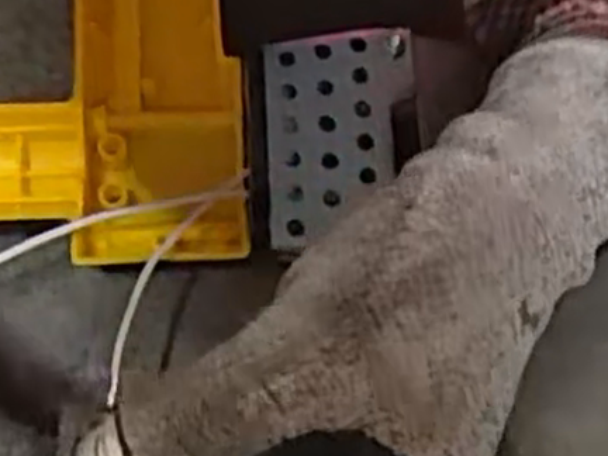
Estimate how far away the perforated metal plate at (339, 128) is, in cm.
29.8
